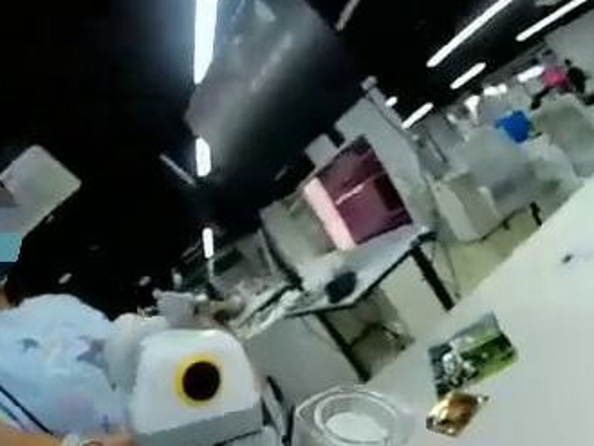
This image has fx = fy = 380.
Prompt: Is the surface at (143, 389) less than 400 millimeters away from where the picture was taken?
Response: yes

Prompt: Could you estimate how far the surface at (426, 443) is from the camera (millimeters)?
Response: 337 millimeters

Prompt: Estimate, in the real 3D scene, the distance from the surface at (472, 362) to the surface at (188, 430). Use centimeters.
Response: 38.9 centimeters

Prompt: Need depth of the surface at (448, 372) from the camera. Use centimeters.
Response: 44.2 centimeters

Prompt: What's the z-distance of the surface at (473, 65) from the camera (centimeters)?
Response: 477.6 centimeters

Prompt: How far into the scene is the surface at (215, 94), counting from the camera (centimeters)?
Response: 98.1 centimeters

